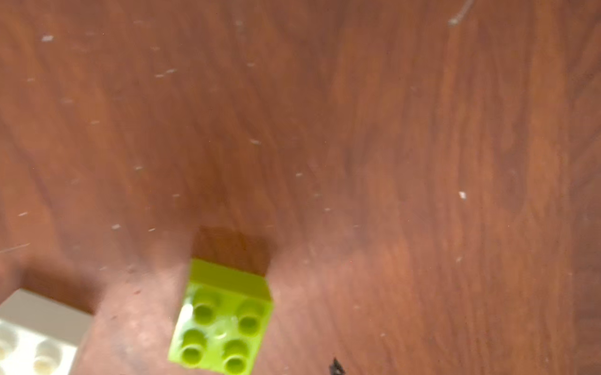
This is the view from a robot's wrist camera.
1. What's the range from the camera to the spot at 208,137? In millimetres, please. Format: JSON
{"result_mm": 110}
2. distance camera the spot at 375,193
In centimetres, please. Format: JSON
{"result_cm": 12.8}
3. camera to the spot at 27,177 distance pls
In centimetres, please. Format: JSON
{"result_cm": 9.6}
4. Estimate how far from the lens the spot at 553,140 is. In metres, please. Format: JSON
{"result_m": 0.141}
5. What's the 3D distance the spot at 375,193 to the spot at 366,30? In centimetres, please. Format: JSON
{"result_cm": 5.2}
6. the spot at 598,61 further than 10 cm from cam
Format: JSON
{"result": true}
